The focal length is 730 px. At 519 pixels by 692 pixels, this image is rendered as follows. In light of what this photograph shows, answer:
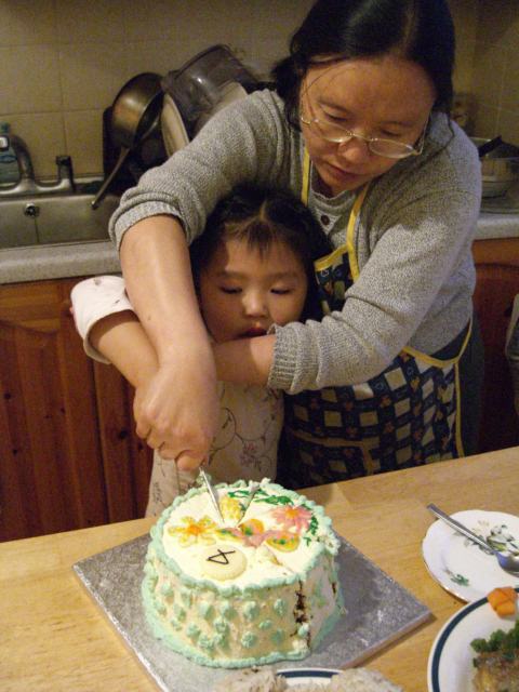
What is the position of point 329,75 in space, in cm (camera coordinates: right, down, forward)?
(9, -36, 97)

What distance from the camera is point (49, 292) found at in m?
1.69

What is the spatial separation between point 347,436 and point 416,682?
57 cm

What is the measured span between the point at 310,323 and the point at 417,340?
0.30 m

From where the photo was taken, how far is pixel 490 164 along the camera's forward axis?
201 centimetres

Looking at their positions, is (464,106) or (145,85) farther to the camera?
(464,106)

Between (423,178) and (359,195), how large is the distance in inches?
4.3

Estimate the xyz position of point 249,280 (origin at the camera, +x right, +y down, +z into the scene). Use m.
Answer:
(-0.02, -0.10, 1.13)

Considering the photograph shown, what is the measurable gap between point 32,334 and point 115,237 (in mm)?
738

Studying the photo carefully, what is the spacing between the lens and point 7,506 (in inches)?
75.2

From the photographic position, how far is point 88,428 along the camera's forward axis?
1.85 metres

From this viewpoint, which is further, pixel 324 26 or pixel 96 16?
pixel 96 16

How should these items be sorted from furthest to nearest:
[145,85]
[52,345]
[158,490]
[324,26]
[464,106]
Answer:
[464,106] > [145,85] > [52,345] > [158,490] > [324,26]

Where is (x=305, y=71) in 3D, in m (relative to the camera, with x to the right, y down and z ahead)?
(0.07, -0.39, 1.03)

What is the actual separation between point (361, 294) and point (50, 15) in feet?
5.09

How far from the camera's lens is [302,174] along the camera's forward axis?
3.87 ft

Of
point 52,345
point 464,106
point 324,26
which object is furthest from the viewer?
point 464,106

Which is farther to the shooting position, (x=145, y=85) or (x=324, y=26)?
(x=145, y=85)

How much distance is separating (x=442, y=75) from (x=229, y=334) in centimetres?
48

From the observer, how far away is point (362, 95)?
94 cm

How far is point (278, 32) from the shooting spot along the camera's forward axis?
7.39ft

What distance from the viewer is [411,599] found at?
854 mm

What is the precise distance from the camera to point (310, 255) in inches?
46.6
